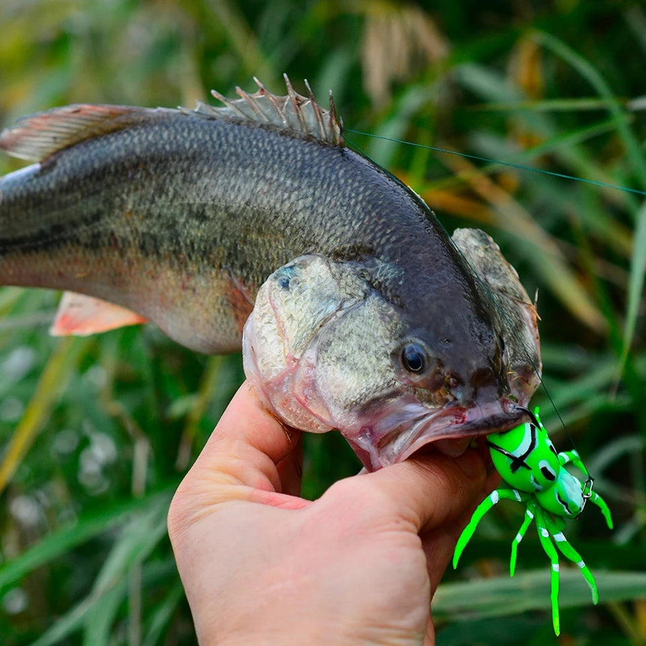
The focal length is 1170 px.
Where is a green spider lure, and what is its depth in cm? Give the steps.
Location: (540, 497)
Opposite edges: (527, 410), (560, 630)
Apparent size = √((560 - 527)² + (630 - 410)²) = 222 px
Physical size ≈ 8.0 cm
Depth = focal length × physical size / apparent size = 1170 × 8.0 / 222 = 42.2 cm
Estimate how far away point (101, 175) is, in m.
0.542
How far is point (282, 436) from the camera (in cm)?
46.8
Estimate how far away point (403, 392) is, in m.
0.431
